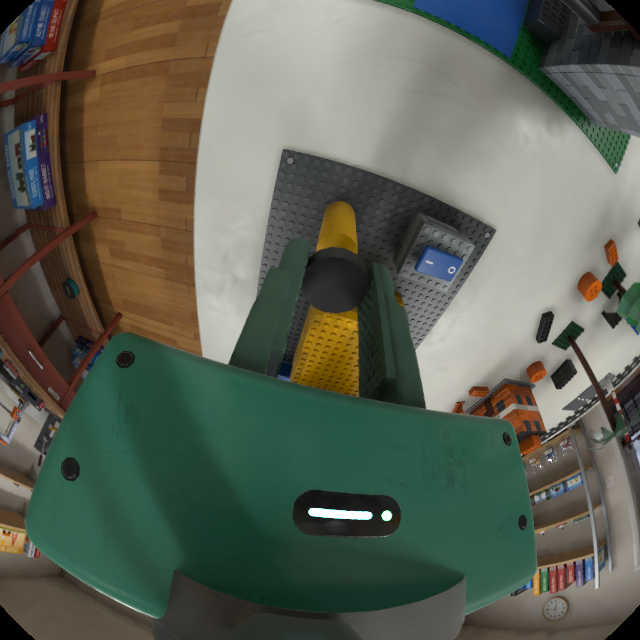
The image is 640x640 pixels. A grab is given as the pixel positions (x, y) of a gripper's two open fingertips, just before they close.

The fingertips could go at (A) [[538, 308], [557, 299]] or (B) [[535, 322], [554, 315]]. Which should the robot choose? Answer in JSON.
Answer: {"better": "B", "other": "misses"}

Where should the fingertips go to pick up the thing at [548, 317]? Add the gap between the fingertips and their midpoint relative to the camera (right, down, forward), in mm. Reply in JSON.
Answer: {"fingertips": [[532, 329], [554, 323]], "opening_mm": 38, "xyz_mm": [290, 8, 247]}

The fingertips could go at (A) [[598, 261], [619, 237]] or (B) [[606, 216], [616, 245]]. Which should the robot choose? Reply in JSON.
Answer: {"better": "A", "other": "slips"}

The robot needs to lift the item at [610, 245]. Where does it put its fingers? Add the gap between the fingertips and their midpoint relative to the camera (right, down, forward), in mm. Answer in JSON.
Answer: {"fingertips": [[600, 260], [617, 243]], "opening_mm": 37, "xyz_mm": [345, -82, 158]}

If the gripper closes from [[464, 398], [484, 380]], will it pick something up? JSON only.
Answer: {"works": true}

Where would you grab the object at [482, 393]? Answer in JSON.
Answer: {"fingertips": [[467, 399], [486, 379]]}

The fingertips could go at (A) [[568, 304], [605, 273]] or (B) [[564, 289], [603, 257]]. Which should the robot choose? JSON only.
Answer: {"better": "A", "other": "slips"}

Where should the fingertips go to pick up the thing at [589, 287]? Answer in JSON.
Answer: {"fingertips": [[574, 299], [598, 268]]}

